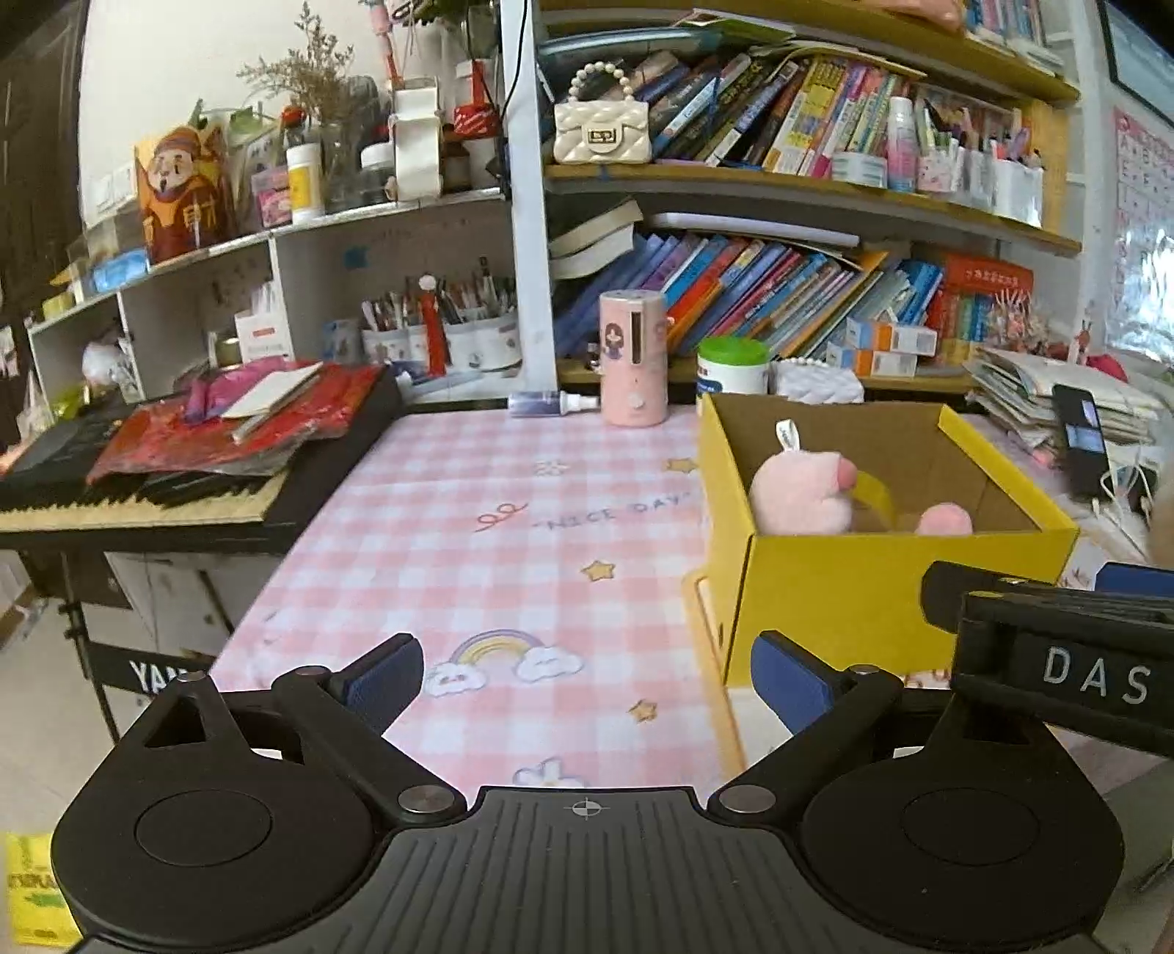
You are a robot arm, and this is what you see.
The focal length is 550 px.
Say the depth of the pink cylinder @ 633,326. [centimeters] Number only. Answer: 61.1
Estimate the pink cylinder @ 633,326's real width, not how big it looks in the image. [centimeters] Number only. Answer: 8.0
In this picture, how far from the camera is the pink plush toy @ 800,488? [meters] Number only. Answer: 0.313
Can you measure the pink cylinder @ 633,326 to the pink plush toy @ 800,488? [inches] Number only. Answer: 14.4
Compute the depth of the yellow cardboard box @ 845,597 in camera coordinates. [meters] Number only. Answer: 0.283
